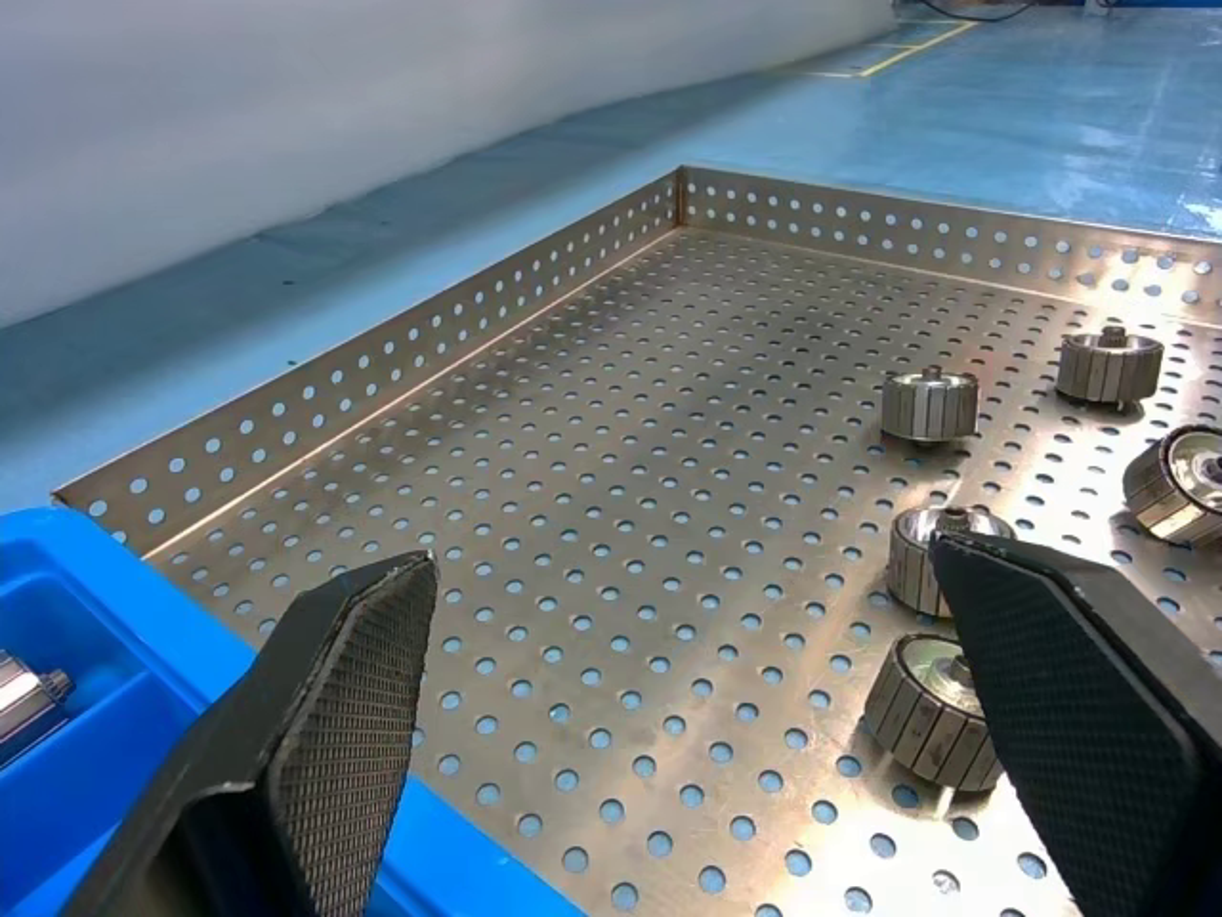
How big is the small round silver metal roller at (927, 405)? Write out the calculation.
Actual size ≈ 3.5 cm
Endpoints: (883, 405), (976, 405)
Size in pixels = 976 - 883 = 93 px
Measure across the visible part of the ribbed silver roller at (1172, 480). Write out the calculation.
Actual size ≈ 3.8 cm
Endpoints: (1172, 430), (1172, 541)
Size in pixels = 541 - 430 = 111 px
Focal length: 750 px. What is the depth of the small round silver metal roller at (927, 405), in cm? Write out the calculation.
Distance from the camera = focal length × actual size / size in pixels = 750 × 3.5 / 93 = 28.2 cm
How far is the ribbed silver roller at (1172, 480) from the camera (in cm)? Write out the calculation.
Distance from the camera = focal length × actual size / size in pixels = 750 × 3.8 / 111 = 25.7 cm
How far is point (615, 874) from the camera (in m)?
0.177
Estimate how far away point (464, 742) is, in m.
0.206
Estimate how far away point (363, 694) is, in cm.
7.8
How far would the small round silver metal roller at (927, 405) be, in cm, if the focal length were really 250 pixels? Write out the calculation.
Distance from the camera = focal length × actual size / size in pixels = 250 × 3.5 / 93 = 9.4 cm
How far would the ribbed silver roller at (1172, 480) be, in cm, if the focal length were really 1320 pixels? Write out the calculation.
Distance from the camera = focal length × actual size / size in pixels = 1320 × 3.8 / 111 = 45.2 cm
